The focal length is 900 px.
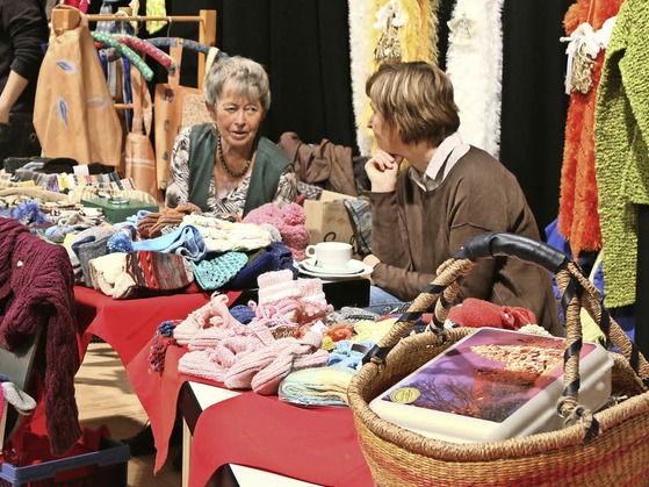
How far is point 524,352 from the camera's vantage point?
112 cm

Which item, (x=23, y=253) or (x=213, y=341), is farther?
(x=23, y=253)

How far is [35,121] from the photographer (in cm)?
496

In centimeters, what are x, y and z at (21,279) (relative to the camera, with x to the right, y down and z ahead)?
(-71, 8, 211)

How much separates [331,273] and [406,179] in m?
0.47

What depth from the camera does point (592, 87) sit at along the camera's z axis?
318 centimetres

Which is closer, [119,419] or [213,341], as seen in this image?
[213,341]

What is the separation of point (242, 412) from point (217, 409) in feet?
0.15

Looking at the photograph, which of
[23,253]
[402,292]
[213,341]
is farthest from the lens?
[402,292]

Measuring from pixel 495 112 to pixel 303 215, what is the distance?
135cm

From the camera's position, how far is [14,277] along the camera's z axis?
2.15 m

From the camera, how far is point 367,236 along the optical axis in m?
3.95

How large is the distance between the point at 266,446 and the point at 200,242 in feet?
3.57

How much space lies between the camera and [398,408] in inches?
39.7

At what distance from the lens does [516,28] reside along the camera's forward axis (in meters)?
3.71

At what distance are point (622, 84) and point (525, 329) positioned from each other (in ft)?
5.14

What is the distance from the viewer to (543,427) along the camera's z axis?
3.20 ft

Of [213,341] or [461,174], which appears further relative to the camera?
[461,174]

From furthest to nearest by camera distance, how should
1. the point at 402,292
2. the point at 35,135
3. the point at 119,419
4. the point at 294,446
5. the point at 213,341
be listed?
the point at 35,135, the point at 119,419, the point at 402,292, the point at 213,341, the point at 294,446

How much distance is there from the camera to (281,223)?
2.72 m

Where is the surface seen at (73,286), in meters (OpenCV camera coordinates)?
(-0.60, 0.10, 2.17)

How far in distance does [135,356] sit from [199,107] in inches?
125

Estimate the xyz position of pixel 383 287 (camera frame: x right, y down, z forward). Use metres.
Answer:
(0.17, 0.13, 2.59)
